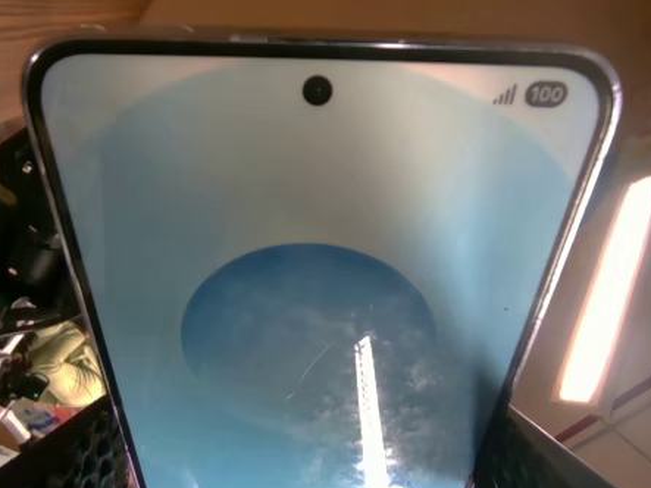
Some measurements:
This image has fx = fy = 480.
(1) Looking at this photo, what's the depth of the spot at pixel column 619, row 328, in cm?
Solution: About 152.9 centimeters from the camera.
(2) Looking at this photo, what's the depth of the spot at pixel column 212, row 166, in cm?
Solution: About 6.0 centimeters from the camera.
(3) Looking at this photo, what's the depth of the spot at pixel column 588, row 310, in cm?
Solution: About 162.7 centimeters from the camera.
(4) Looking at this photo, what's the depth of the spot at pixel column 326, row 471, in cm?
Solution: About 9.0 centimeters from the camera.
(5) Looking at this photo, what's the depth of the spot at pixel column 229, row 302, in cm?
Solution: About 7.0 centimeters from the camera.
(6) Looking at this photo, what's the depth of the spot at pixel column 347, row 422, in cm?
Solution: About 8.3 centimeters from the camera.
